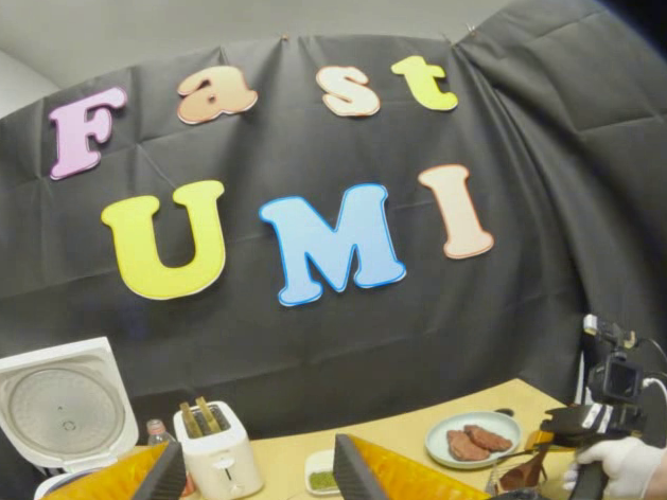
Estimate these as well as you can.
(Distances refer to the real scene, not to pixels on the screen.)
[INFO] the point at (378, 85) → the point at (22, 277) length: 55.6 inches
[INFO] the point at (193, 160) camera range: 36.8 inches
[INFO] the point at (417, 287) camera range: 38.8 inches
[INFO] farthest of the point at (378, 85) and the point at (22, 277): The point at (378, 85)
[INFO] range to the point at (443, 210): 40.4 inches
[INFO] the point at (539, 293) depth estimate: 41.4 inches
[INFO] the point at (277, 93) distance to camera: 40.1 inches
